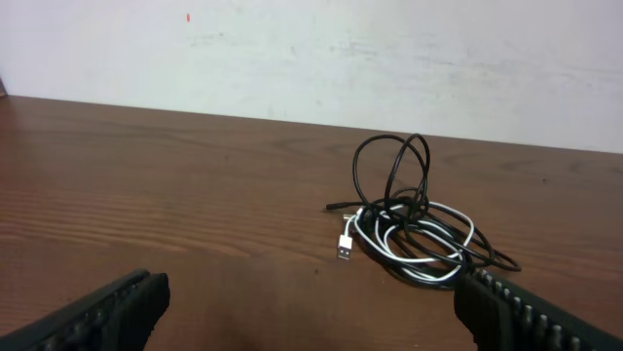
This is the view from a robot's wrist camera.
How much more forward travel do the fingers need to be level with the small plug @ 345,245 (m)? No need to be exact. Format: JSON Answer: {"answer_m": 0.19}
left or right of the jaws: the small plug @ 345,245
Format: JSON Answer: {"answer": "right"}
